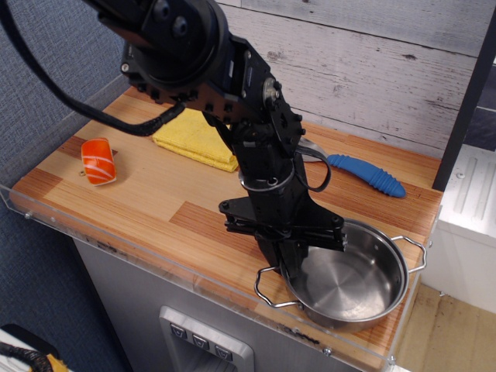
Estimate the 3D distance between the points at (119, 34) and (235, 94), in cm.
6.7
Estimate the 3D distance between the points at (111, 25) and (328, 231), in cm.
23.0
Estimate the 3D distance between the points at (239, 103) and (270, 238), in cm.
15.2
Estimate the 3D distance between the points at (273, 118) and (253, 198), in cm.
8.0
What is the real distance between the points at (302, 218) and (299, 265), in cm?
4.8
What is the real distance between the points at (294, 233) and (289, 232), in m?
0.005
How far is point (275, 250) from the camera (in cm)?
38.7
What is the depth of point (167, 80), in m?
0.217
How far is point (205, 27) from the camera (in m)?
0.206
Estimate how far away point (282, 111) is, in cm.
29.7
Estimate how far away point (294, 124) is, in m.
0.321
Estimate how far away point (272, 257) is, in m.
0.387
